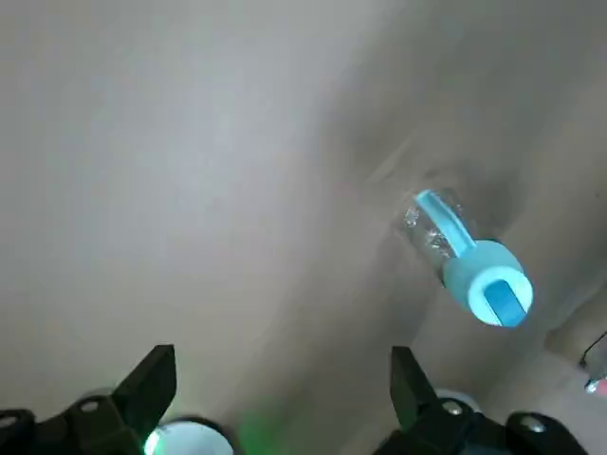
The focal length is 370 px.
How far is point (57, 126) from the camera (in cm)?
47.1
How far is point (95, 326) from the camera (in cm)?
58.0
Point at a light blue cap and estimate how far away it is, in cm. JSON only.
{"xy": [484, 275], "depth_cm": 31.4}
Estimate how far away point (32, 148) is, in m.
0.482
